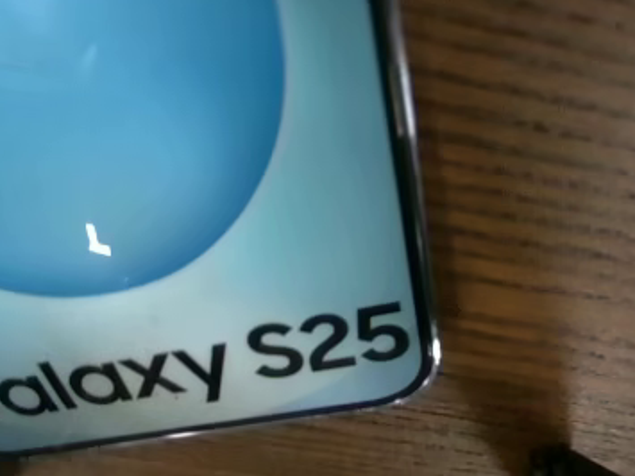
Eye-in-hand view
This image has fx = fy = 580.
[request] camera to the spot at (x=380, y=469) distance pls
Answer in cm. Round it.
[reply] 10
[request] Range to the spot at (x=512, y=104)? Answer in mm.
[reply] 65
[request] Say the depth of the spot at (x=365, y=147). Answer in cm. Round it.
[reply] 6
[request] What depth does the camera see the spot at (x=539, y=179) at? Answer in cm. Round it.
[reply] 7
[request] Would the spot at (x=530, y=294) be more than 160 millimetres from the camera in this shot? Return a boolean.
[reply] False
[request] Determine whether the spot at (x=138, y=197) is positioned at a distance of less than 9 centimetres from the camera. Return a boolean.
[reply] True
